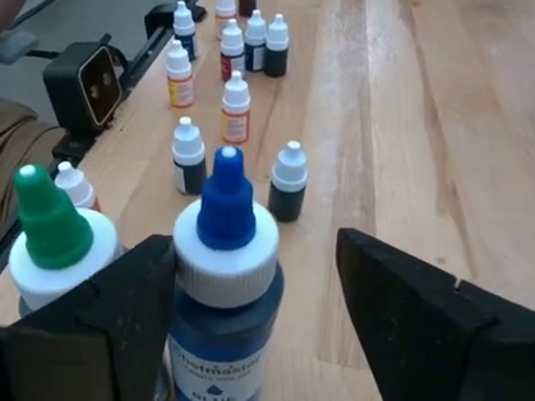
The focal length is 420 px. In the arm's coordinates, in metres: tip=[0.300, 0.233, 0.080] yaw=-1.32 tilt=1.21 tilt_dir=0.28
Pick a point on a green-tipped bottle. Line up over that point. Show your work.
Green-tipped bottle: at (51, 238)
Where the gripper would land: (258, 243)
Error right in the image ~ -0.047 m
Error up in the image ~ -0.009 m
Image right, in the arm's axes = (cos(yaw), sin(yaw)) = (cos(-1.32), sin(-1.32)) = (0.248, -0.969)
Image up, in the arm's axes = (-sin(yaw), cos(yaw)) = (0.969, 0.248)
Move = error right * image right + error up * image up = -0.047 * (0.248, -0.969) + (-0.009) * (0.969, 0.248) = (-0.020, 0.043) m
Target = tip + move = (0.300, 0.233) + (-0.020, 0.043) = (0.280, 0.276) m
Length of the move = sqrt((-0.020)**2 + 0.043**2) = 0.047 m
Already lined up (within 0.02 m)? 0.047 >= 0.02, so no
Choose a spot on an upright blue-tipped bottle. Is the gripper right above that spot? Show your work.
Upright blue-tipped bottle: at (227, 266)
Where the gripper would land: (258, 243)
Error right in the image ~ -0.007 m
Error up in the image ~ -0.011 m
Image right, in the arm's axes = (cos(yaw), sin(yaw)) = (cos(-1.32), sin(-1.32)) = (0.248, -0.969)
Image up, in the arm's axes = (-sin(yaw), cos(yaw)) = (0.969, 0.248)
Move = error right * image right + error up * image up = -0.007 * (0.248, -0.969) + (-0.011) * (0.969, 0.248) = (-0.012, 0.004) m
Target = tip + move = (0.300, 0.233) + (-0.012, 0.004) = (0.288, 0.237) m
Length of the move = sqrt((-0.012)**2 + 0.004**2) = 0.013 m
Lined up (within 0.02 m)? 0.013 < 0.02, so yes
